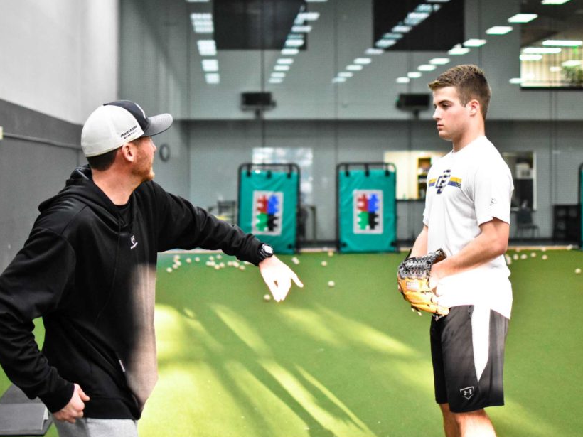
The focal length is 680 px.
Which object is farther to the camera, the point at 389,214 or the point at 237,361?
the point at 389,214

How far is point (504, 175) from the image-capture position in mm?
2654

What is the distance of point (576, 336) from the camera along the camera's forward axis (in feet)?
21.6

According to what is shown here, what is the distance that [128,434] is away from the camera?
217 centimetres

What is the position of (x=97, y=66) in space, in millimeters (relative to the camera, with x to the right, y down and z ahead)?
(-3807, -2980, 13395)

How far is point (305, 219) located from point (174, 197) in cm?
1329

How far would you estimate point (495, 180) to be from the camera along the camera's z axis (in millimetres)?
2608

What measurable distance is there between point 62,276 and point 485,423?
172 centimetres

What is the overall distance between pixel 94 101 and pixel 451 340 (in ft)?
38.4

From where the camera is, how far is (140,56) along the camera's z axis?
16095mm

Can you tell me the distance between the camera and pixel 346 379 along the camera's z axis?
17.1 ft

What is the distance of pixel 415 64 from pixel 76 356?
50.0ft

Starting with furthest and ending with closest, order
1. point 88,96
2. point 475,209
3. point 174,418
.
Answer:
point 88,96 → point 174,418 → point 475,209

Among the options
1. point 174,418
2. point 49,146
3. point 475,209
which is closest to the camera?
point 475,209

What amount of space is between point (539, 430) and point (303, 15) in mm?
13641

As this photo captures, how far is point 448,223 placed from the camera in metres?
2.78

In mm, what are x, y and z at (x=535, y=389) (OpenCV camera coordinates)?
(1776, 1241, 4919)

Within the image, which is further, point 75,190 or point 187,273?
point 187,273

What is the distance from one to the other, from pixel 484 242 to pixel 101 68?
1258 cm

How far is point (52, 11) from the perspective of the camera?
979cm

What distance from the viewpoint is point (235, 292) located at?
30.5 feet

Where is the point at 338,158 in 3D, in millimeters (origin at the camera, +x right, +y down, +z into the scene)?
(1125, -1419, 16156)

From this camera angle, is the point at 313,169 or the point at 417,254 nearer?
the point at 417,254
